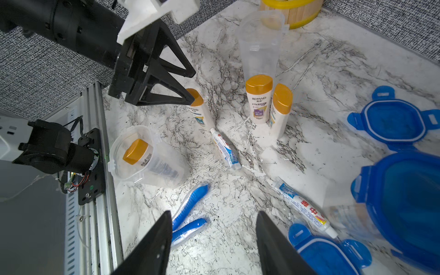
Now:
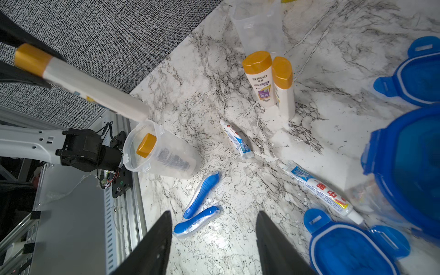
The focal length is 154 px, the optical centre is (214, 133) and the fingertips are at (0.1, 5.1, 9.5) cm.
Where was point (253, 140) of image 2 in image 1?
[244, 154]
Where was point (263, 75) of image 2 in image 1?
[263, 97]
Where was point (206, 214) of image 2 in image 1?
[193, 227]
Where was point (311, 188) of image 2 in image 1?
[296, 205]
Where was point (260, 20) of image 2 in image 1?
[265, 46]
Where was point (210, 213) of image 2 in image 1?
[198, 226]
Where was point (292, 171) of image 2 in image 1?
[280, 187]
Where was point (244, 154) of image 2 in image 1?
[233, 165]
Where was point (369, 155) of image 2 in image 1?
[361, 186]
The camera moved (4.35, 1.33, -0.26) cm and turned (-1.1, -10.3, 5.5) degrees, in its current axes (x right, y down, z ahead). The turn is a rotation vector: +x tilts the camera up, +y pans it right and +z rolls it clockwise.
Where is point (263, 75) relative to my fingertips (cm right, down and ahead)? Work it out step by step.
Match in image 1: (263, 97)
Lens distortion: small
Without the rotation = (263, 97) rotated by (1.1, 10.3, -5.5) degrees = (292, 85)
Disparity in x = 292 - 263 = 29 px
Pixels from centre = 292 - 214 = 78 px
Depth = (focal length * move right - pixels from centre * move ahead) / disparity = (154 * 4.35 - 78 * (-0.26)) / 29 = (669.9 - (-20.28)) / 29 = 690.18 / 29 = 23.8 cm
Right of the camera: about 7.6 cm
Down from the camera: about -8.3 cm
From the fingertips = (right, down, depth) - fingertips = (7.6, -8.3, 23.8) - (0.1, 5.1, 9.5) = (7.5, -13.4, 14.3) cm
Between the fingers? no
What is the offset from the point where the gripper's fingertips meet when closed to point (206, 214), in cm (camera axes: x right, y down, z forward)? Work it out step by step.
Match in image 1: (193, 227)
Lens distortion: small
Without the rotation = (193, 227) rotated by (1.1, 10.3, -5.5) degrees = (230, 223)
Disparity in x = 230 - 206 = 24 px
Pixels from centre = 230 - 214 = 16 px
Depth = (focal length * move right - pixels from centre * move ahead) / disparity = (154 * 4.35 - 16 * (-0.26)) / 24 = (669.9 - (-4.16)) / 24 = 674.06 / 24 = 28.1 cm
Right of the camera: about -1.5 cm
Down from the camera: about 13.8 cm
From the fingertips = (right, down, depth) - fingertips = (-1.5, 13.8, 28.1) - (0.1, 5.1, 9.5) = (-1.6, 8.7, 18.6) cm
Between the fingers? no
